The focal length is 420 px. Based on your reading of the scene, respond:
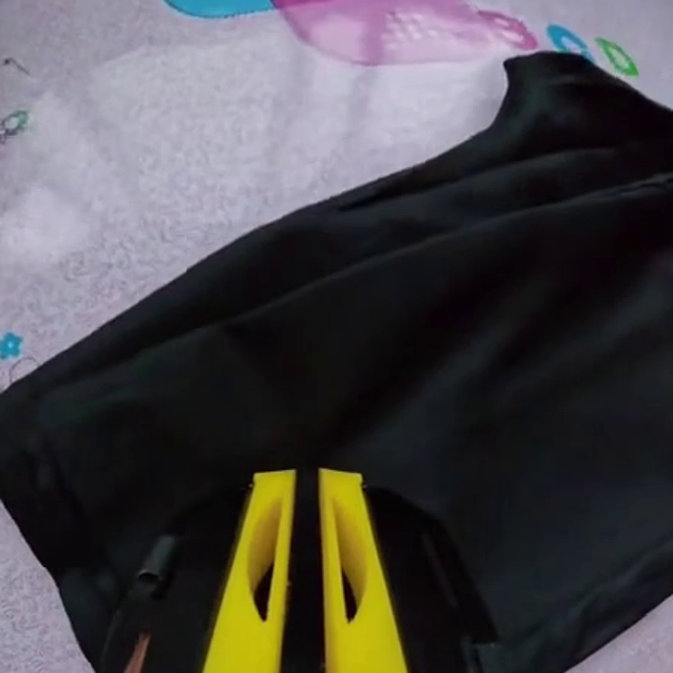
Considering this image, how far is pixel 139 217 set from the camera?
18.7 cm

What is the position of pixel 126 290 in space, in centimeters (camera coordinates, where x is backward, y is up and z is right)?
(-18.0, 2.6, -9.3)

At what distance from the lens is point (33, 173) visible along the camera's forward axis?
0.184 meters

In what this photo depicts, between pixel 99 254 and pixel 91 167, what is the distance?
1.98 inches

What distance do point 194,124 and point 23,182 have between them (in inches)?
3.65

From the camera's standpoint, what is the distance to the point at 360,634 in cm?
6.3

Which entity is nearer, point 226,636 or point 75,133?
point 226,636

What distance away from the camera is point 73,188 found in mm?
186

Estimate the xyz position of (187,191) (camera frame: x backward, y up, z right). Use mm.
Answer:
(-193, 72, -67)

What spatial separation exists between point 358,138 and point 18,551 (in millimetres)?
265

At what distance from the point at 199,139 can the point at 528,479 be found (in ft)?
0.766

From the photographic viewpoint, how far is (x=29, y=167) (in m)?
0.185

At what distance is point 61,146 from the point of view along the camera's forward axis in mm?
189

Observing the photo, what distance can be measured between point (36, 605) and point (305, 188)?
24.2 cm

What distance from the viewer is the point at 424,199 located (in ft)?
0.660

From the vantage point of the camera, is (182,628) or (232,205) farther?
(232,205)

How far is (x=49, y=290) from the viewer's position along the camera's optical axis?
0.573ft

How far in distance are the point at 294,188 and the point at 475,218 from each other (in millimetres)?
85

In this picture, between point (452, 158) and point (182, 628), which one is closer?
point (182, 628)

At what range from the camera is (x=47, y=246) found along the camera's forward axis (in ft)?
0.585

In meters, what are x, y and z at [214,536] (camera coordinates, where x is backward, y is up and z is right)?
(-0.086, -0.045, -0.028)
